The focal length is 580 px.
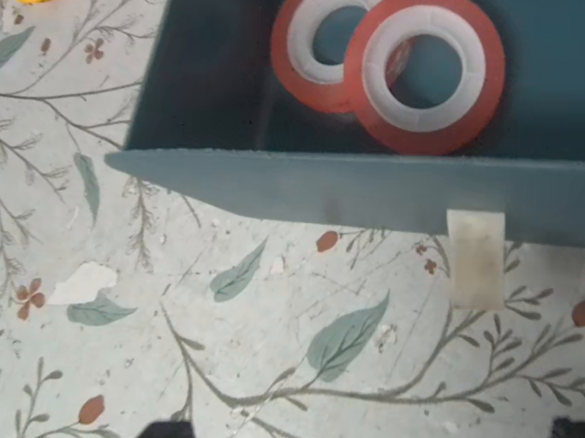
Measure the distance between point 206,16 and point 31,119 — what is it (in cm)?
13.5

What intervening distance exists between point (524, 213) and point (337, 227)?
0.244 feet

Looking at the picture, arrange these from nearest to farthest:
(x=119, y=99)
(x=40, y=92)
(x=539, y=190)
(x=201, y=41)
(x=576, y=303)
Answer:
(x=539, y=190) → (x=576, y=303) → (x=201, y=41) → (x=119, y=99) → (x=40, y=92)

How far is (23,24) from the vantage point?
12.01 inches

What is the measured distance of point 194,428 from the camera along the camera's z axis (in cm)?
20.5

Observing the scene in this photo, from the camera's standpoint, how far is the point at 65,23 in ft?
0.952

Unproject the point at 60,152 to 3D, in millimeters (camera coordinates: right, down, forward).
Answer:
(-100, -29, 268)

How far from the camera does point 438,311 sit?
176 mm

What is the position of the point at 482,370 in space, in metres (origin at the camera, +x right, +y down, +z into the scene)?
(0.056, 0.040, 0.167)

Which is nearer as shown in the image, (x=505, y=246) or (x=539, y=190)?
(x=539, y=190)

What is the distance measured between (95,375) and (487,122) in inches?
6.42

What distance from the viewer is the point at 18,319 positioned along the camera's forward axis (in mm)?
253

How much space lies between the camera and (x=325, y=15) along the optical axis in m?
0.213

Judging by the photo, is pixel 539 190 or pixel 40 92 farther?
pixel 40 92

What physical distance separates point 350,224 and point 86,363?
112 millimetres

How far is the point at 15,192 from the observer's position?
0.274m

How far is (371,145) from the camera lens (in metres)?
0.197
